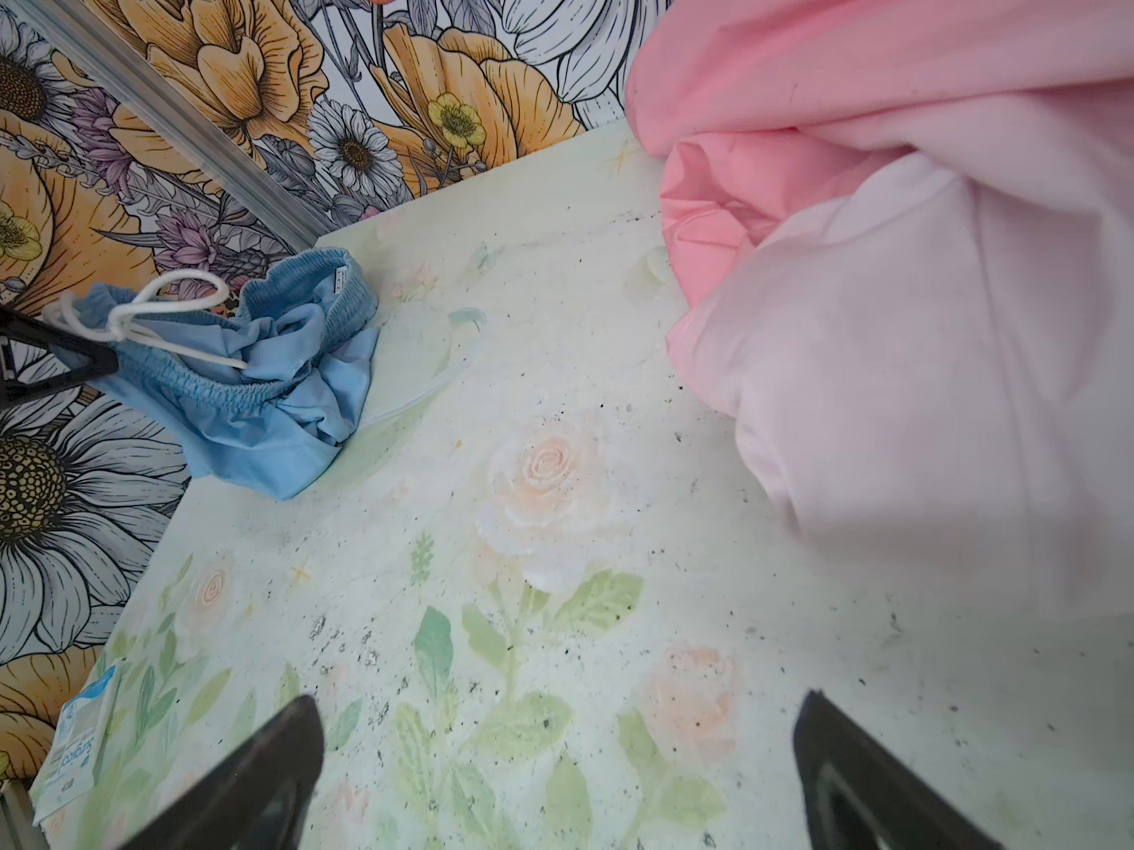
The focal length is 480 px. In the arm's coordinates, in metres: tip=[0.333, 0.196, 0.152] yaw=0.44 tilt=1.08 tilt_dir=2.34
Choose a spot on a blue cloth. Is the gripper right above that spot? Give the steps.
Blue cloth: pixel (260, 423)
Going straight down, the gripper lands at: (730, 727)
Offset right in the picture: about -0.369 m
Offset up in the picture: about 0.236 m
Picture right, in the arm's axes = (cos(yaw), sin(yaw)) = (cos(0.44), sin(0.44)) = (0.905, 0.426)
Picture up, in the arm's axes = (-sin(yaw), cos(yaw)) = (-0.426, 0.905)
Move = offset right * picture right + offset up * picture up = -0.369 * (0.905, 0.426) + 0.236 * (-0.426, 0.905) = (-0.434, 0.056) m
Goal = tip + move = (0.333, 0.196) + (-0.434, 0.056) = (-0.101, 0.252) m
Length of the move = sqrt((-0.434)^2 + 0.056^2) = 0.438 m
Lined up (within 0.02 m)? 0.438 >= 0.02, so no
